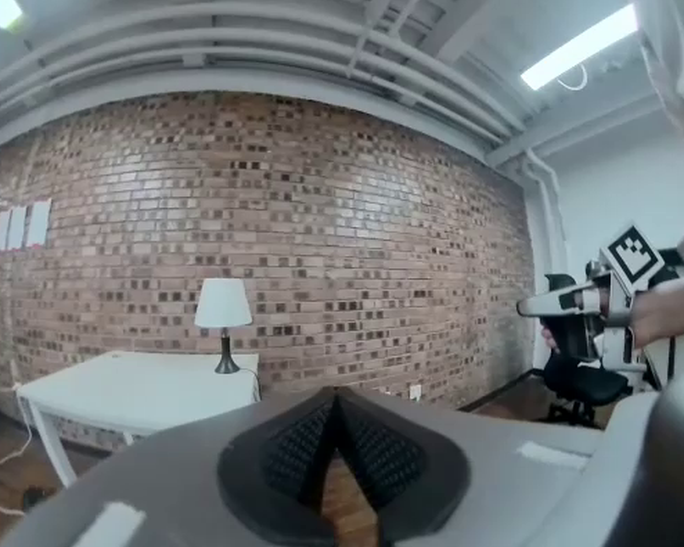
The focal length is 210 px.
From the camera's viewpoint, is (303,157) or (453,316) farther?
(453,316)

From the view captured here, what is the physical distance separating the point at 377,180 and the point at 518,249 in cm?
190.5

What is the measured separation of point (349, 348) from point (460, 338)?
0.956m

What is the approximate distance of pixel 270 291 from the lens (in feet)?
3.415

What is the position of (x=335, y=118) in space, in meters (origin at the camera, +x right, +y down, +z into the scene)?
(-0.036, -1.101, 1.306)

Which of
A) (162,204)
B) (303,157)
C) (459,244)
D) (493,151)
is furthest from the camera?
(493,151)

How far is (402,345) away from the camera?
50.82 inches

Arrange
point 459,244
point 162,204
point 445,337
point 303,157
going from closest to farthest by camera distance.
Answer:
point 162,204 → point 303,157 → point 445,337 → point 459,244

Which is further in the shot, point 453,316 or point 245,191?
point 453,316

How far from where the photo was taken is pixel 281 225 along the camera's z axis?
3.593 ft

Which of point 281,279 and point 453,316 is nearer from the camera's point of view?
point 281,279

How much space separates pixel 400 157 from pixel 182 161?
57.51 inches

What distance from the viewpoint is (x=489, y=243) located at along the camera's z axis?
69.35 inches

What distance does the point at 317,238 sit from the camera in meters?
1.159

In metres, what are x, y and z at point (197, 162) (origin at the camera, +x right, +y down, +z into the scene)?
(-0.800, -0.631, 0.959)

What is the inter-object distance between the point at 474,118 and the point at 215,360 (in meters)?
2.876

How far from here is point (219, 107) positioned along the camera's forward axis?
102.5 centimetres

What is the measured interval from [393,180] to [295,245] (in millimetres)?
850

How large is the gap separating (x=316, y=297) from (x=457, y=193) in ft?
4.977

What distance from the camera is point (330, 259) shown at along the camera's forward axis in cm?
117.3

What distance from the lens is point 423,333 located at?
1360 millimetres

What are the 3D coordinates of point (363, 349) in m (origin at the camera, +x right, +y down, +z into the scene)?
(0.129, 0.450, 1.192)

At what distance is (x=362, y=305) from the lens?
3.984 ft
